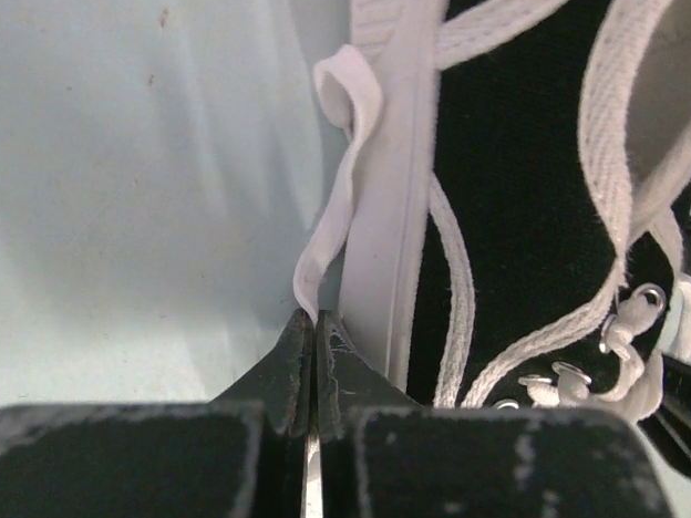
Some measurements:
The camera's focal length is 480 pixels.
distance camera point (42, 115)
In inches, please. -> Approx. 4.0 in.
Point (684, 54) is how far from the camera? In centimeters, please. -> Approx. 11.5 cm.
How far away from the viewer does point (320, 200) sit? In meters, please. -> Approx. 0.143 m.
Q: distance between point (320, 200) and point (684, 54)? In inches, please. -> Approx. 3.8 in.
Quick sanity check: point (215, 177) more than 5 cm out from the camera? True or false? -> True.
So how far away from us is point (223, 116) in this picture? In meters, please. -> Approx. 0.122 m.
